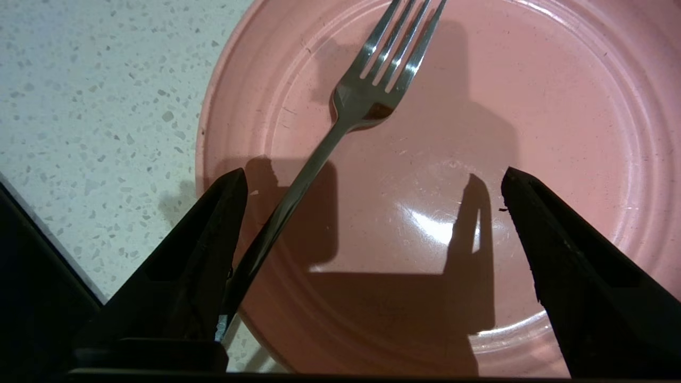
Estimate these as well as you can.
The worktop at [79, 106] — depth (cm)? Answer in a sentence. Seen from the camera, the worktop at [79, 106] lies at a depth of 15.7 cm.
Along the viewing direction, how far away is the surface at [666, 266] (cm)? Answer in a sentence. Measured from the camera, the surface at [666, 266] is 14.0 cm away.
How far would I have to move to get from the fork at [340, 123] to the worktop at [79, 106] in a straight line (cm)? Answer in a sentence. Measured point to point, the fork at [340, 123] and the worktop at [79, 106] are 11.9 cm apart.
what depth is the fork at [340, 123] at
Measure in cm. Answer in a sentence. The camera sees the fork at [340, 123] at a depth of 14.1 cm.
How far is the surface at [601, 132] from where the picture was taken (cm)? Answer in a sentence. From the lens, the surface at [601, 132] is about 14.4 cm away.
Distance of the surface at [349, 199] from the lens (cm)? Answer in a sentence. The surface at [349, 199] sits 14.5 cm from the camera.
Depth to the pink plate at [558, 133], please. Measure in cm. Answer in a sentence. The camera is separated from the pink plate at [558, 133] by 14.4 cm.
